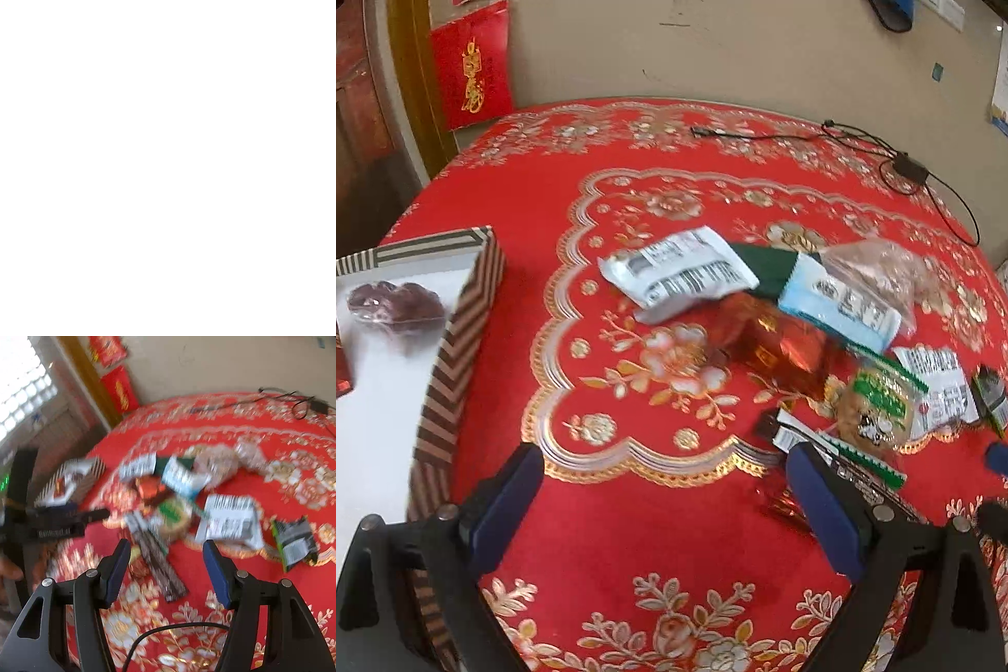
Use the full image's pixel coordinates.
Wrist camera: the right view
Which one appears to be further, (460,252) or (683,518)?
(460,252)

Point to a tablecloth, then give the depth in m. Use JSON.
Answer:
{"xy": [617, 543], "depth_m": 0.121}

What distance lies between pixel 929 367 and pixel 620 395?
0.679 ft

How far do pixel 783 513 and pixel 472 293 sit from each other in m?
0.205

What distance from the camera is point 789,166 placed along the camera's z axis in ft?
1.094

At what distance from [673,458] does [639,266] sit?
0.110 metres

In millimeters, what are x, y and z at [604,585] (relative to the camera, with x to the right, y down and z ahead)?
(-30, 112, 108)

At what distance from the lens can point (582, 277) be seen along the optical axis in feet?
0.664

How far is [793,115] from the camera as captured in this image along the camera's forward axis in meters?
0.489

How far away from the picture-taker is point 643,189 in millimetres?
266

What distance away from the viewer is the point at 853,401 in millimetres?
150

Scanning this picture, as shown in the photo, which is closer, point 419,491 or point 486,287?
point 419,491

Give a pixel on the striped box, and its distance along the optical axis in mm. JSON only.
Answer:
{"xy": [462, 331], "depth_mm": 146}

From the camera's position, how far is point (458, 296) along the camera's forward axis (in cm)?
14.2

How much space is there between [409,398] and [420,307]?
0.056m

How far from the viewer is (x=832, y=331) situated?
0.174m

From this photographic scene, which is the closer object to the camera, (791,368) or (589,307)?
(791,368)

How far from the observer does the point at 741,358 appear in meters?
0.174

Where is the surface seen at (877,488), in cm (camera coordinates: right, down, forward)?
(11.4, 8.1, 13.2)
